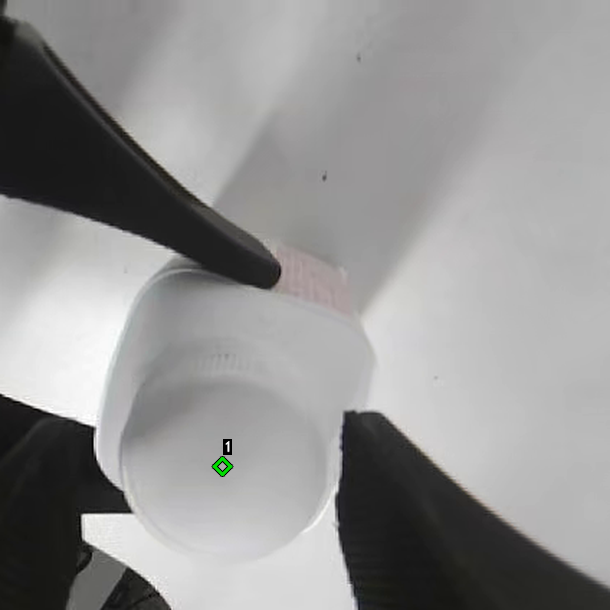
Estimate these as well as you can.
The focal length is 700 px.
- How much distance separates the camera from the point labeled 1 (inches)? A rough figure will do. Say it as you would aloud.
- Five inches.
